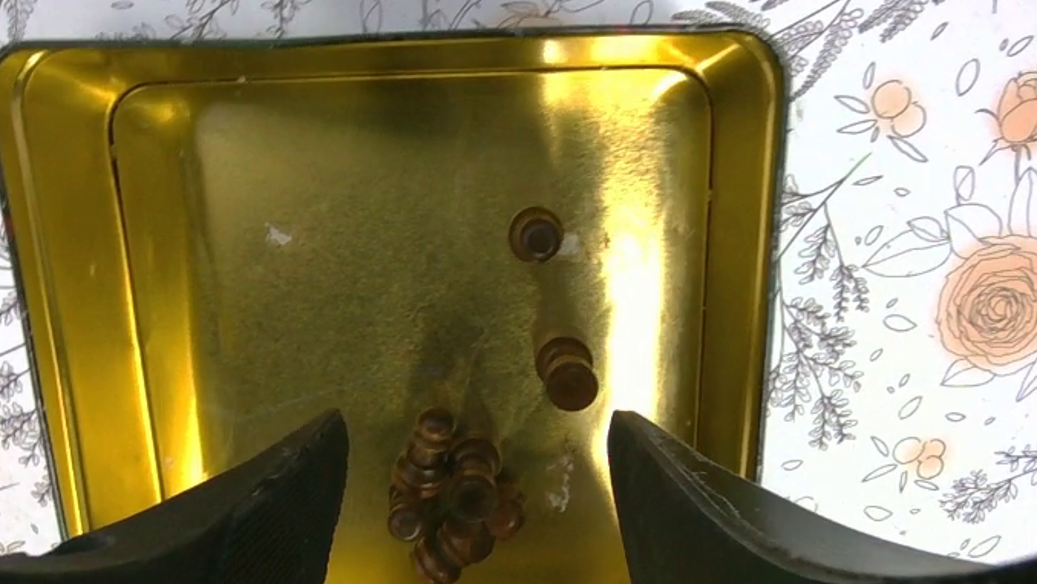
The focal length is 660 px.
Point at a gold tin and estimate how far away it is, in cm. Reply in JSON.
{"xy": [271, 193], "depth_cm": 19.0}
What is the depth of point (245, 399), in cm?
20.4
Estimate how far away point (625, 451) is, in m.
0.13
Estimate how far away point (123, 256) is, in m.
0.19
